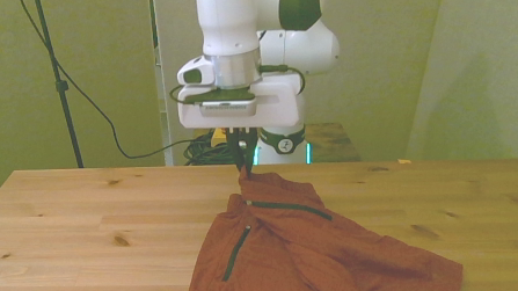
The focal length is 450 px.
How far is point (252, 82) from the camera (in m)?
0.702
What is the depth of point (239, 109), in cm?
73.0
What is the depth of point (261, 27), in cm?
71.4
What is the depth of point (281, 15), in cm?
68.3
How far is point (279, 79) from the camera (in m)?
0.695
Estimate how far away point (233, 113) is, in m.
0.736
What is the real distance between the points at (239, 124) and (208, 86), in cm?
8.5
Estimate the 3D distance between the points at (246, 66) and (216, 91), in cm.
7.0
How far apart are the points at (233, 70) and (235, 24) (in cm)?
6.4
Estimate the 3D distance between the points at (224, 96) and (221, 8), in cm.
14.2
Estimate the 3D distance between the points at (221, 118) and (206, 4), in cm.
18.4
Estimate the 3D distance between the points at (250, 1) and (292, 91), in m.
0.145
